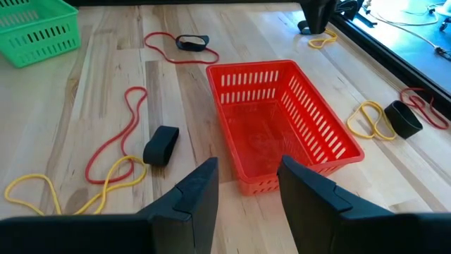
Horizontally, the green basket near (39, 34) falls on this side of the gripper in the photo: left
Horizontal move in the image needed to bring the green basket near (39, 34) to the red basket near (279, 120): right.
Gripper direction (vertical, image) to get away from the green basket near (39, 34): down.
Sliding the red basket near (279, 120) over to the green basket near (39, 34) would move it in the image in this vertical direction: up.
